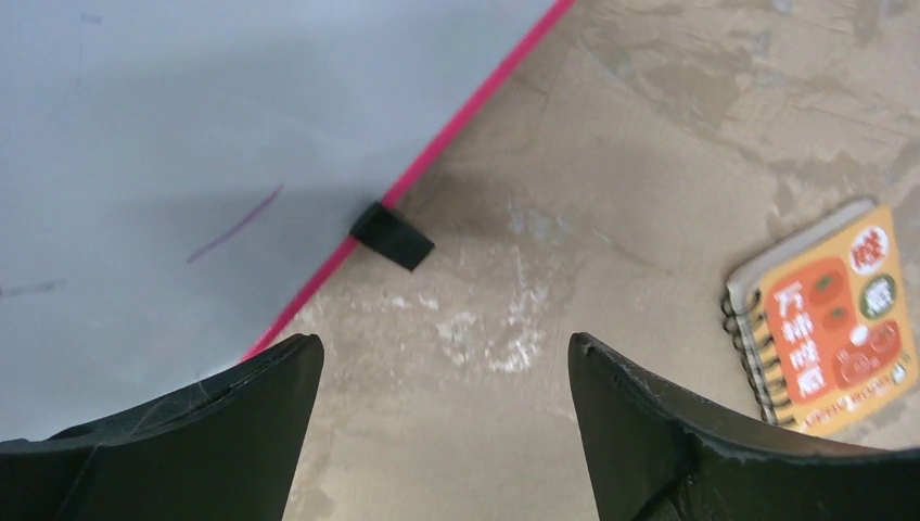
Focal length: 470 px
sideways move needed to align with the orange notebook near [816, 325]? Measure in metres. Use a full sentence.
The lateral move that lines the hand up with the orange notebook near [816, 325] is 0.168 metres right.

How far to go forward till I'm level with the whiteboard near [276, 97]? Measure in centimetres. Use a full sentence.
The axial distance from the jaws to the whiteboard near [276, 97] is 6.8 centimetres.

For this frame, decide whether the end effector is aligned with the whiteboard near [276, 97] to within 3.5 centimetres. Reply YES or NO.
NO.

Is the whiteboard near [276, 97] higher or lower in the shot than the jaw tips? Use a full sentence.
The whiteboard near [276, 97] is higher in the shot.

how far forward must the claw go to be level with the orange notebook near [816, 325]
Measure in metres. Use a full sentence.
The remaining forward travel before the fingers are even with the orange notebook near [816, 325] is 0.041 metres.

